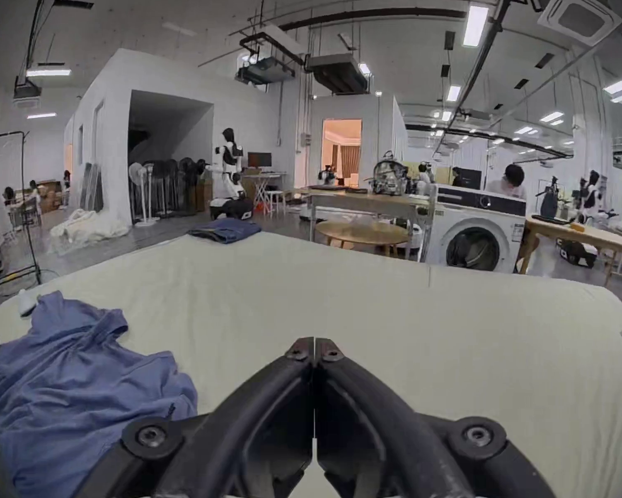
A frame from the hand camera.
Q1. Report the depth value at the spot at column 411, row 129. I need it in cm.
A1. ~720.3 cm.

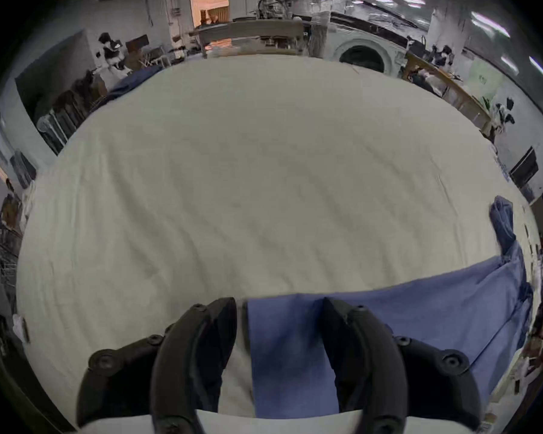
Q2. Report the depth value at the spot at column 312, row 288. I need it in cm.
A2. ~11.7 cm.

